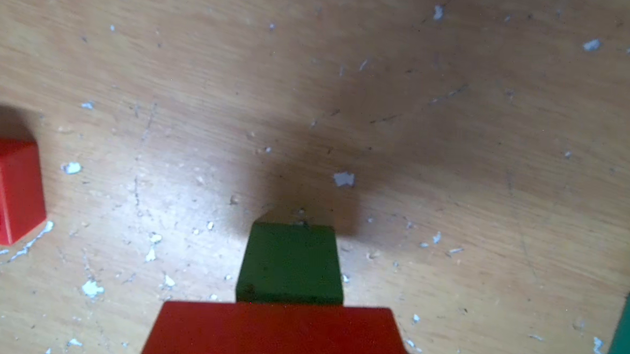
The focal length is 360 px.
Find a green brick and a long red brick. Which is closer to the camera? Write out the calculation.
Green brick: at (291, 264), depth ≈ 11.3 cm
Long red brick: at (270, 340), depth ≈ 8.3 cm
Comparison: 8.3 < 11.3
Closer: long red brick
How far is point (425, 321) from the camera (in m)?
0.145
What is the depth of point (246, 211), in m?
0.136
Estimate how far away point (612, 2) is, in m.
0.103
